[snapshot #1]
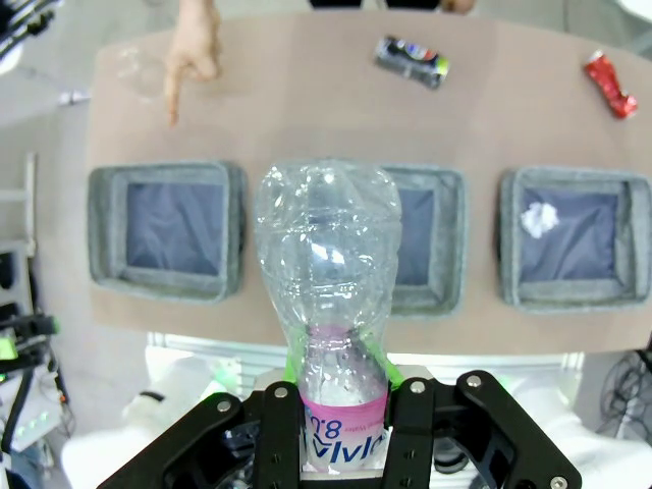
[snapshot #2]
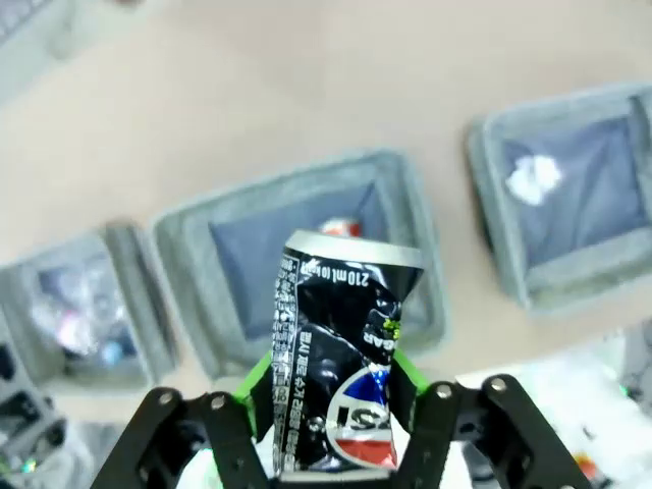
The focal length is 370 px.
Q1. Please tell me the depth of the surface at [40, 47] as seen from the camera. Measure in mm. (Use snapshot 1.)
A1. 1581

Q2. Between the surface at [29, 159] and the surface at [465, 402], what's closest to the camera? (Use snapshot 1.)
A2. surface at [465, 402]

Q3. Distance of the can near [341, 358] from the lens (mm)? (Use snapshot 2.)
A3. 109

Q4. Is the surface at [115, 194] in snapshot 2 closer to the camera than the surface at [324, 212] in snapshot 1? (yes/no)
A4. No

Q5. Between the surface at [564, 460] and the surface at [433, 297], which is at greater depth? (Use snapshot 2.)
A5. surface at [433, 297]

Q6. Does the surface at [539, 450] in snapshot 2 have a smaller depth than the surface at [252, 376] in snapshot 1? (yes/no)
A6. Yes

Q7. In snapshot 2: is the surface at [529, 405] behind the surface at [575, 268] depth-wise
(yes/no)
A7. No

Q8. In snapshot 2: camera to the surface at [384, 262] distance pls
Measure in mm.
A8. 104

